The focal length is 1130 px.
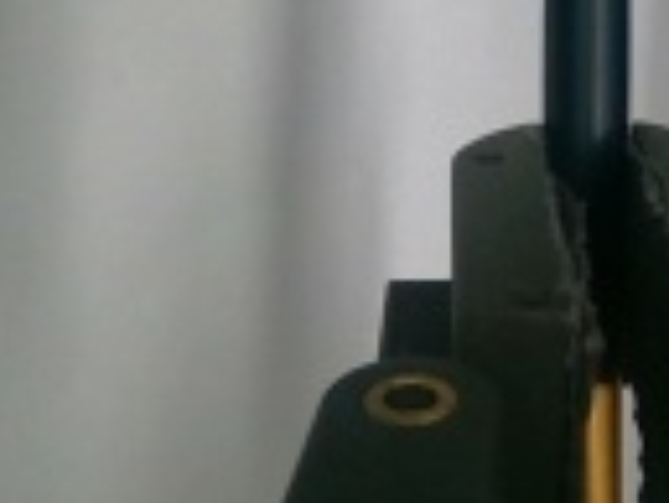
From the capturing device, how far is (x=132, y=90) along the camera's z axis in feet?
0.55

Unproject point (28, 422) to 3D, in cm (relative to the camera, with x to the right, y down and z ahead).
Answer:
(-4.1, 2.3, 16.5)

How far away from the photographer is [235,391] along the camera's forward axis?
16.6 cm

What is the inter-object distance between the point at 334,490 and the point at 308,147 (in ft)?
0.35

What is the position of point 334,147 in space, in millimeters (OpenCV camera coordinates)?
(0, -16, 168)

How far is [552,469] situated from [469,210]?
0.076 feet

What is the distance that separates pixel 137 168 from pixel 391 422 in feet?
0.34

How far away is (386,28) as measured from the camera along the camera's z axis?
0.556ft

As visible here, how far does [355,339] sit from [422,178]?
0.084 ft

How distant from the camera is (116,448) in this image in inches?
6.51

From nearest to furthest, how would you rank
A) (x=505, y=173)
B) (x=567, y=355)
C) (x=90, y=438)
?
(x=567, y=355), (x=505, y=173), (x=90, y=438)

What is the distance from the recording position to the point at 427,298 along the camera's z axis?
3.74 inches

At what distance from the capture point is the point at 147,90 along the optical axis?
0.552ft

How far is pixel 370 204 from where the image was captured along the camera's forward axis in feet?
0.55

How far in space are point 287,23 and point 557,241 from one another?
0.09m

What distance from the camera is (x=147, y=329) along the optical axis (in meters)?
0.17

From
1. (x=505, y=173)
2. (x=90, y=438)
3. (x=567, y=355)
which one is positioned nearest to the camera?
(x=567, y=355)

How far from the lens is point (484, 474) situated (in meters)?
0.07

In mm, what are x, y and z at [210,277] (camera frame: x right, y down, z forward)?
(-17, 3, 167)

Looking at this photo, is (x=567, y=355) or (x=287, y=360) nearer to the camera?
(x=567, y=355)

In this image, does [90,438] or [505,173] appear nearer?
[505,173]

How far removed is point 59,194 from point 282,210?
0.03 meters

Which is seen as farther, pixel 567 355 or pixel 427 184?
pixel 427 184
